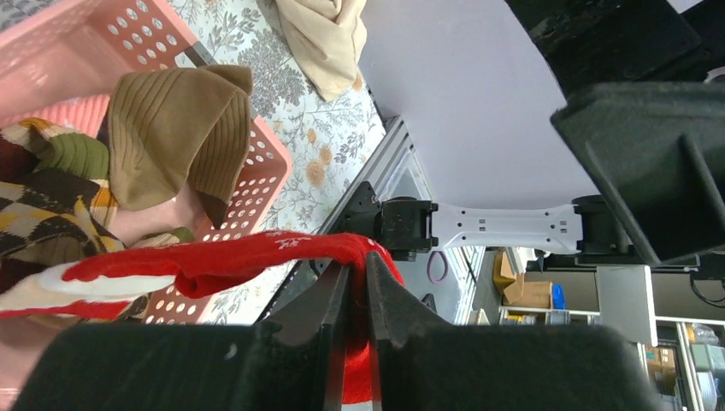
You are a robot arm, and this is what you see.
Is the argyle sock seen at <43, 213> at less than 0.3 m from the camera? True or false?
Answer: true
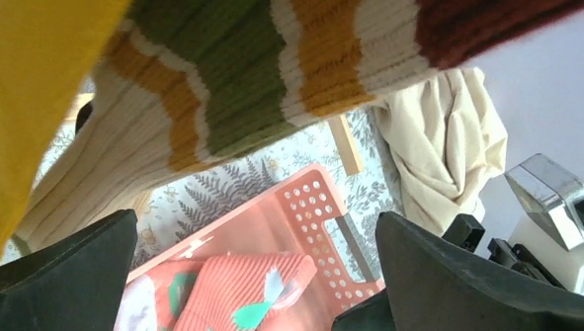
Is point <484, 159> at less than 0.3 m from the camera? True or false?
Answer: false
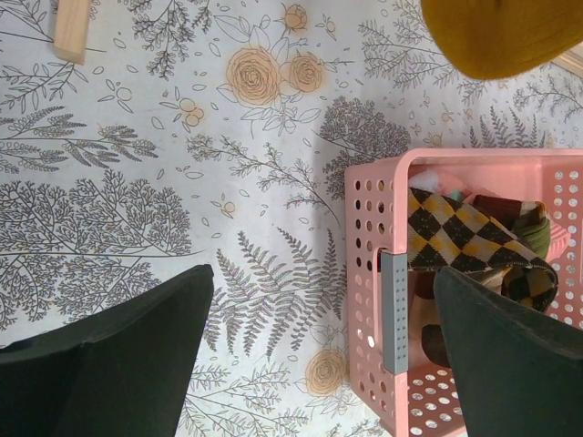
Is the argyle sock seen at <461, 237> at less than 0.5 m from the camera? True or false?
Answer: true
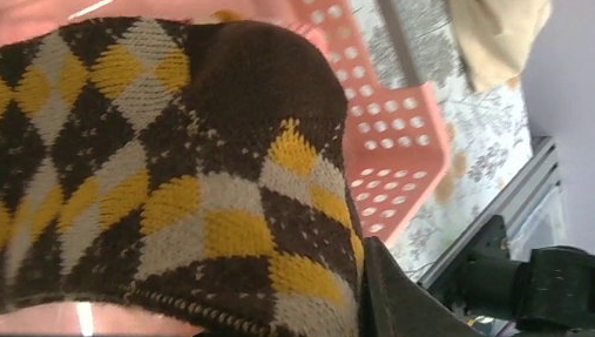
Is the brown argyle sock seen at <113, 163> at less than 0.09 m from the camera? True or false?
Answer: false
